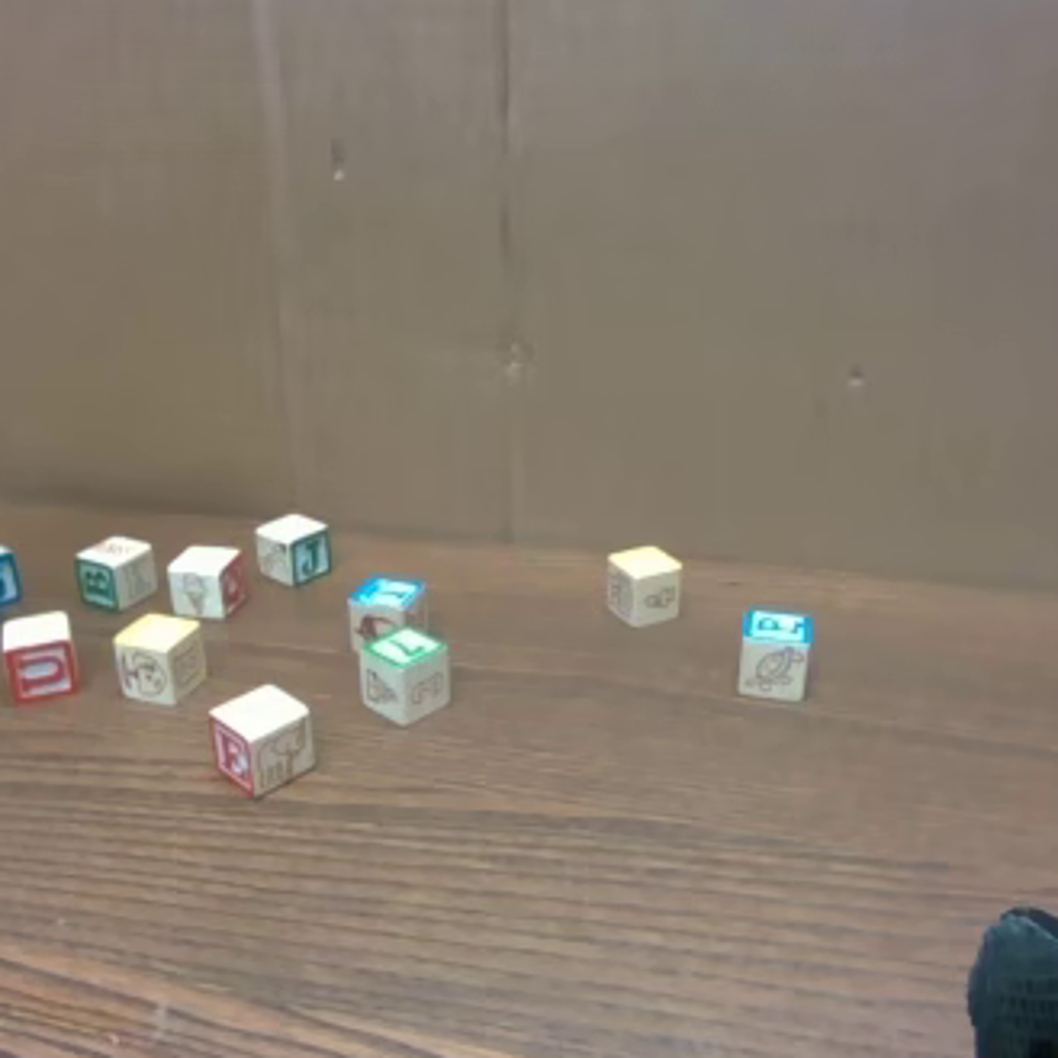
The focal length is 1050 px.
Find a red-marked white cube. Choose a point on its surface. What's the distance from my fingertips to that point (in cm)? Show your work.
Where the fingertips would meet: pixel (474, 958), depth ≈ 9.5 cm
Red-marked white cube: pixel (40, 647), depth ≈ 48.5 cm
Forward = object depth - fingertip depth = 48.5 - 9.5 = 39.0 cm
Right of the fingertips ≈ -20.3 cm
Down from the fingertips ≈ -0.1 cm
Total distance = √(forward² + right² + down²) = √(39.0² + (-20.3)² + (-0.1)²) = 44.0 cm
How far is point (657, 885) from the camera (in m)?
0.370
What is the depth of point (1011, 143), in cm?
48.9
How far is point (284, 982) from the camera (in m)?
0.333
